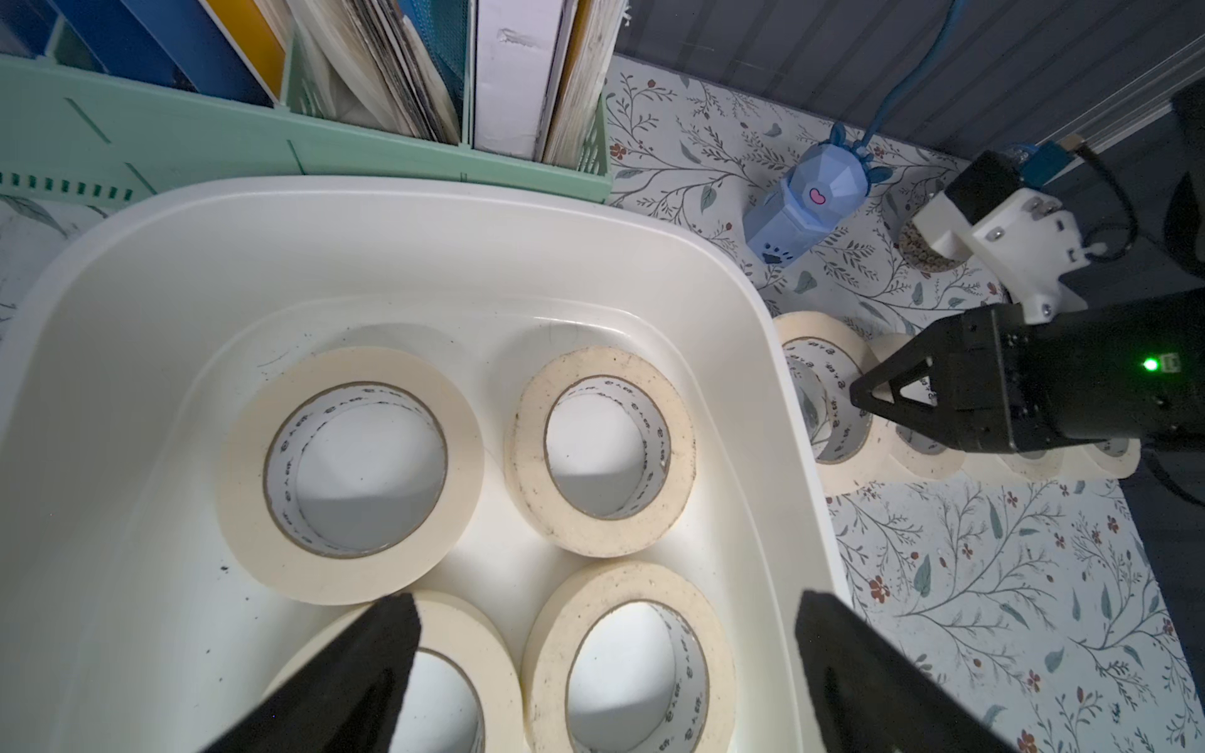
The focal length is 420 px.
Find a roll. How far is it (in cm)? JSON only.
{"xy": [604, 372], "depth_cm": 26.5}
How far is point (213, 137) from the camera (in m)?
0.201
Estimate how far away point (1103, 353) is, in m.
0.184
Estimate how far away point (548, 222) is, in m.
0.231
